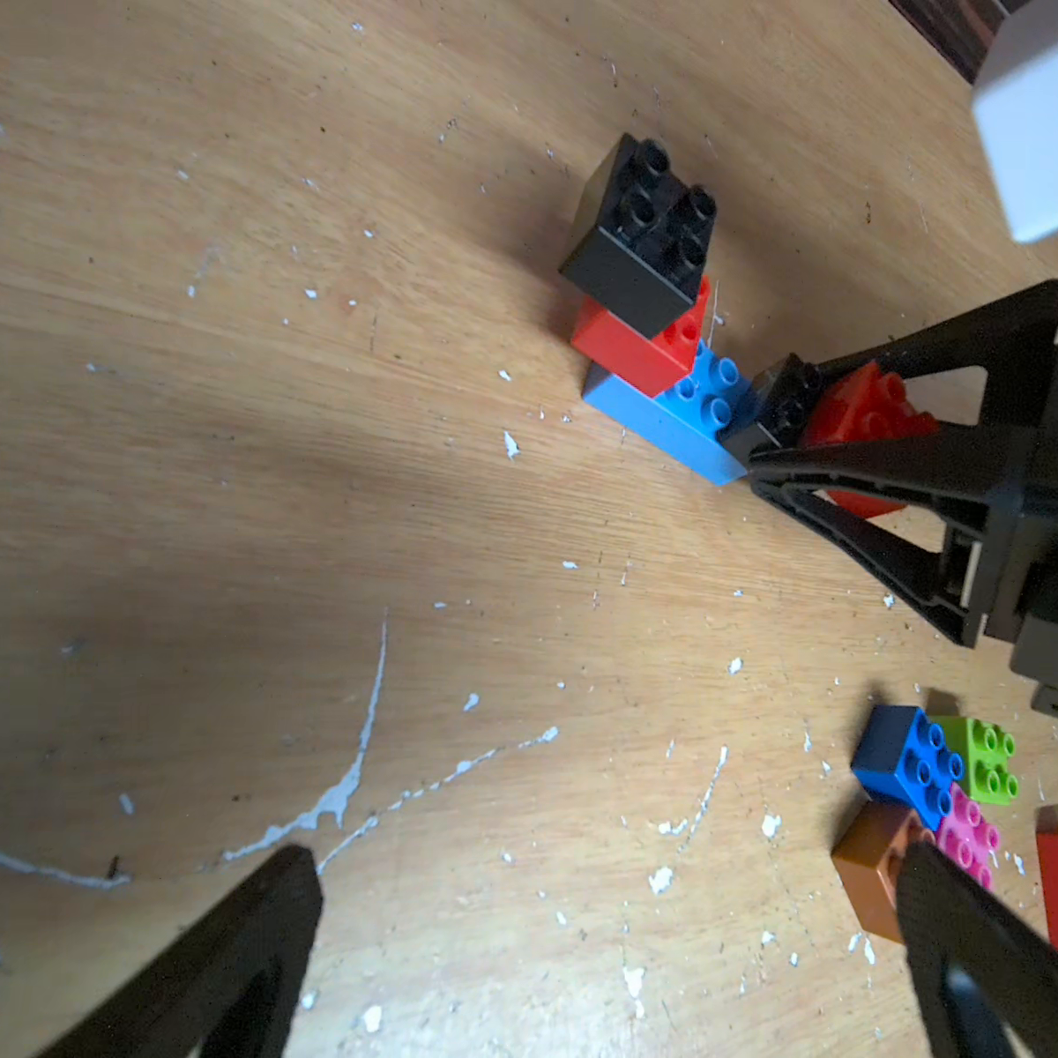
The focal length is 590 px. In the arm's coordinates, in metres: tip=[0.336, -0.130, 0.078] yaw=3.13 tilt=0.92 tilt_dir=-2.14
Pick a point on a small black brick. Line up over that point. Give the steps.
Small black brick: pixel (786, 404)
Going straight down, the gripper lands at: (439, 813)
Offset right in the image ≈ 0.091 m
Offset up in the image ≈ 0.112 m
Image right, in the arm's axes = (cos(yaw), sin(yaw)) = (cos(3.13), sin(3.13)) = (-1.000, 0.012)
Image up, in the arm's axes = (-sin(yaw), cos(yaw)) = (-0.012, -1.000)
Move = offset right * image right + offset up * image up = 0.091 * (-1.000, 0.012) + 0.112 * (-0.012, -1.000) = (-0.092, -0.111) m
Target = tip + move = (0.336, -0.130) + (-0.092, -0.111) = (0.244, -0.241) m
Length of the move = sqrt((-0.092)^2 + (-0.111)^2) = 0.144 m
Lined up before moving (within 0.02 m)? 0.144 >= 0.02, so no
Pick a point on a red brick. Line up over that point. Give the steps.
Red brick: pixel (863, 417)
Going straight down, the gripper lands at: (439, 813)
Offset right in the image ≈ 0.097 m
Offset up in the image ≈ 0.101 m
Image right, in the arm's axes = (cos(yaw), sin(yaw)) = (cos(3.13), sin(3.13)) = (-1.000, 0.012)
Image up, in the arm's axes = (-sin(yaw), cos(yaw)) = (-0.012, -1.000)
Move = offset right * image right + offset up * image up = 0.097 * (-1.000, 0.012) + 0.101 * (-0.012, -1.000) = (-0.098, -0.100) m
Target = tip + move = (0.336, -0.130) + (-0.098, -0.100) = (0.238, -0.230) m
Length of the move = sqrt((-0.098)^2 + (-0.100)^2) = 0.140 m
Lined up before moving (within 0.02 m)? 0.140 >= 0.02, so no
